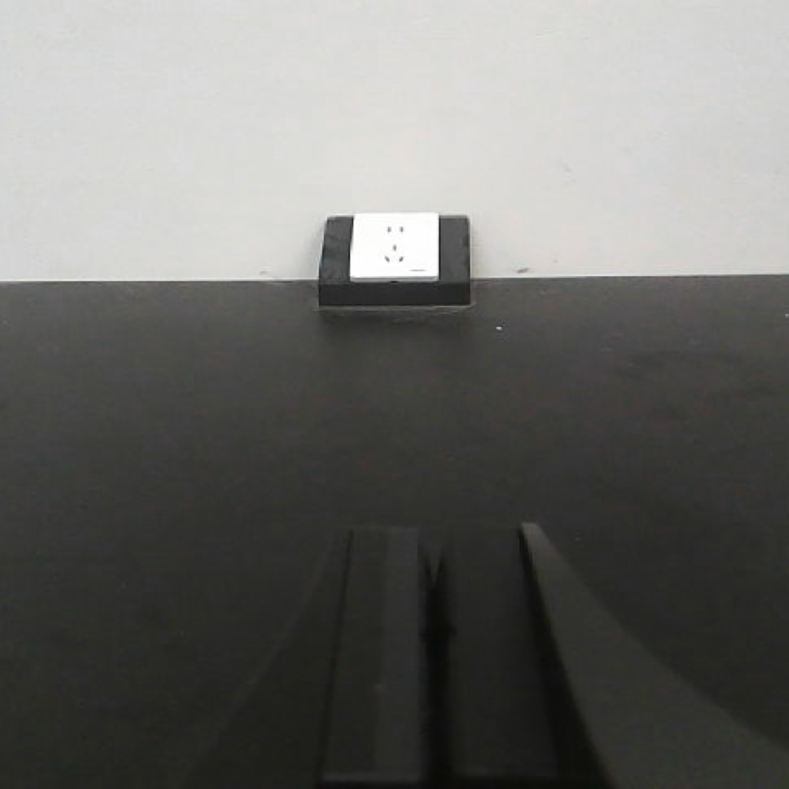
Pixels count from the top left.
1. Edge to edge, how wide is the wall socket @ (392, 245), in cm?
8.5 cm
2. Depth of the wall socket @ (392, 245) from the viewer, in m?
0.792 m
